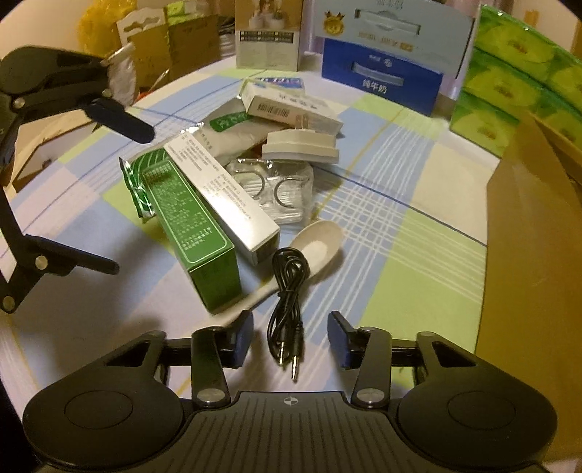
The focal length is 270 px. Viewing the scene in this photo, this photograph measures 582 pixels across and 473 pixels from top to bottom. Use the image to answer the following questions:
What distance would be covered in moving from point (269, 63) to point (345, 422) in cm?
58.9

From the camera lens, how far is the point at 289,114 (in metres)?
0.276

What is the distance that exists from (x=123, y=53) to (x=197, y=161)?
1067mm

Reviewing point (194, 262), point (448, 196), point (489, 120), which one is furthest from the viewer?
point (489, 120)

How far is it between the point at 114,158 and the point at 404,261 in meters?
0.364

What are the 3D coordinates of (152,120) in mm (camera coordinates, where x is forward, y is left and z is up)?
(348, 212, 203)

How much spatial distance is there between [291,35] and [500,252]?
19.69 inches

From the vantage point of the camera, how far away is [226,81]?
0.431 m

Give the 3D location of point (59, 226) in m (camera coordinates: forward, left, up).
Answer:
(0.221, 0.256, 0.028)

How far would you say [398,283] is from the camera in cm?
20.6

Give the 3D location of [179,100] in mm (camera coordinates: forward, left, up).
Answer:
(387, 190, 261)

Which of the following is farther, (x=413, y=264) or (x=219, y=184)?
(x=413, y=264)

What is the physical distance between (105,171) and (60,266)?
0.237 m

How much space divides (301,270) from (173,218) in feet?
0.299

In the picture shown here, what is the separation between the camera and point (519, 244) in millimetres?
158

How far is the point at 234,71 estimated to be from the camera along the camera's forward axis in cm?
46.4

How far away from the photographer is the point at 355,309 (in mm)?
191

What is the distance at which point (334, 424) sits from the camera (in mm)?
47

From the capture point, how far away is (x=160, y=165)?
0.193 metres

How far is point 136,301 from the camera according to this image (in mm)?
183

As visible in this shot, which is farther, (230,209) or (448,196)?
(448,196)

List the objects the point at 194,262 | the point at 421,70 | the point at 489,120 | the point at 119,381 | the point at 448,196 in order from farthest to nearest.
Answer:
the point at 421,70, the point at 489,120, the point at 448,196, the point at 194,262, the point at 119,381

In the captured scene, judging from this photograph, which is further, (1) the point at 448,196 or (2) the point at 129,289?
(1) the point at 448,196
